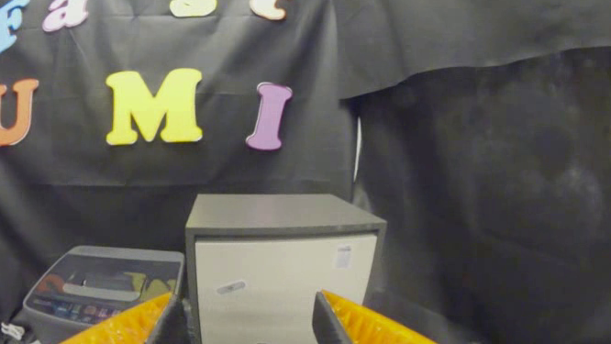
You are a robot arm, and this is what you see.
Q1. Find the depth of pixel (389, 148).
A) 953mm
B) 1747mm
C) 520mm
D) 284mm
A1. A

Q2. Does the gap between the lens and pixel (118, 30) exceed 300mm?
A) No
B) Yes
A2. B

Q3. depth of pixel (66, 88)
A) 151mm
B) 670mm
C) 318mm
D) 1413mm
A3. B

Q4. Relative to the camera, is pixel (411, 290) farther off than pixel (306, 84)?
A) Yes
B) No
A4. B

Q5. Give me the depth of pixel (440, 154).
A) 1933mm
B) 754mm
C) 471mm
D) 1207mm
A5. B

